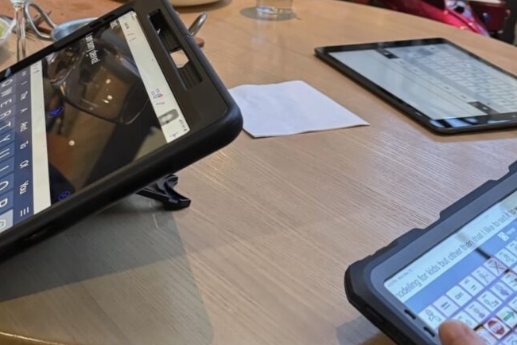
[INFO] the pink bag at [442, 1] to the paper napkin at [290, 108] straight line: 824 millimeters
[INFO] pixel [358, 191] to pixel [275, 162] straight line: 81 millimeters
[INFO] pixel [433, 1] to pixel [111, 235] straight line: 1088 millimeters
[INFO] pixel [433, 1] range from camera: 1756 millimeters
[INFO] depth at the paper napkin at [290, 108]: 1035 millimeters
[INFO] viewer distance to the pink bag: 1754 millimeters
[INFO] pixel [111, 235] z-depth: 841 millimeters
